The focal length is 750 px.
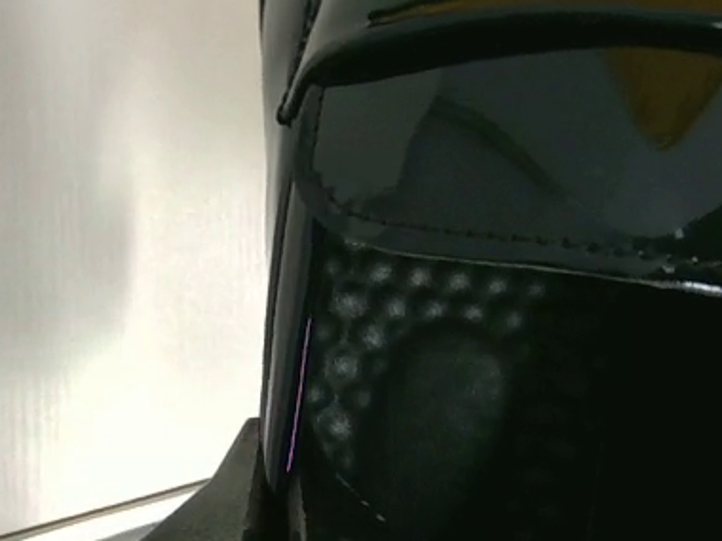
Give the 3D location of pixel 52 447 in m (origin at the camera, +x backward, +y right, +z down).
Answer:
(-0.257, -0.112, 0.064)

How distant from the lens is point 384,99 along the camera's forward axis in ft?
0.321

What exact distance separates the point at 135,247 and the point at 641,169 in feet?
0.678

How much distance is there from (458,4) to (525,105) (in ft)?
0.051

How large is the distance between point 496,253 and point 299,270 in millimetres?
26

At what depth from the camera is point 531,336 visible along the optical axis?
0.187 metres

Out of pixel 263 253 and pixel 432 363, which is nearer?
pixel 432 363

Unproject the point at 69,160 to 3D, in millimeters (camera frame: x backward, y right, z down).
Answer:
(-241, -96, -37)

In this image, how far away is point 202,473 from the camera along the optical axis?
12.02 inches

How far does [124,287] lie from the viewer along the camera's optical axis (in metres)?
0.264

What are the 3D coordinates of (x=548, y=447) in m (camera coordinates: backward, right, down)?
(-0.186, 0.046, 0.044)

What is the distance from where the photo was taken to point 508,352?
18.7 centimetres

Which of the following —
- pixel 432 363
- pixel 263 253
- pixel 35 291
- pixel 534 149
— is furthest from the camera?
pixel 263 253

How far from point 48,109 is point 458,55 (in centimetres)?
17.8

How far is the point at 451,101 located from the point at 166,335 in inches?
8.15

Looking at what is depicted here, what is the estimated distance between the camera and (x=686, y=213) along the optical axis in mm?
89

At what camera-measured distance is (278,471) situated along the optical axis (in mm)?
106

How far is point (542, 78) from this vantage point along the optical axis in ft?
0.313

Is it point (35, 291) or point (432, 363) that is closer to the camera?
point (432, 363)

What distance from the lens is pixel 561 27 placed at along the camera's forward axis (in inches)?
3.76

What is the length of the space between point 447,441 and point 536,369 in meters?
0.028

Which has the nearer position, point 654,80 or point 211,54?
point 654,80

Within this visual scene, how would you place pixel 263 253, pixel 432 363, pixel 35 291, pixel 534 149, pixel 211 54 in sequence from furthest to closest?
pixel 263 253, pixel 211 54, pixel 35 291, pixel 432 363, pixel 534 149
